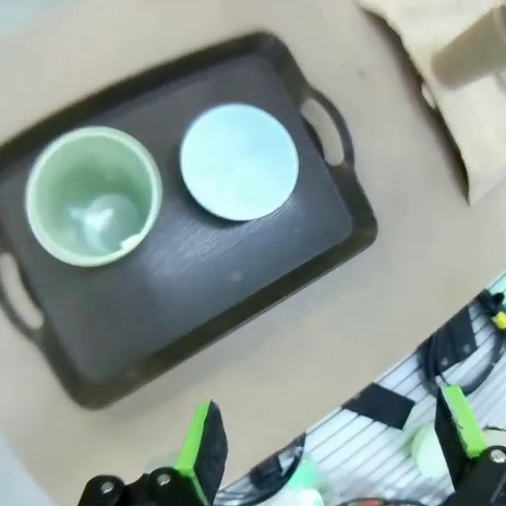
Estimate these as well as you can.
(1) Quick one: is the light blue bowl at pixel [238, 155] under 20 cm wide?
Solution: Yes
(2) How far from the green cup at pixel [93, 199] is the dark tray at pixel [122, 321]? Round it.
Solution: Approximately 13 cm.
(3) Depth of the light blue bowl at pixel [238, 155] from the viewer? Round it.
Solution: 37 cm, roughly.
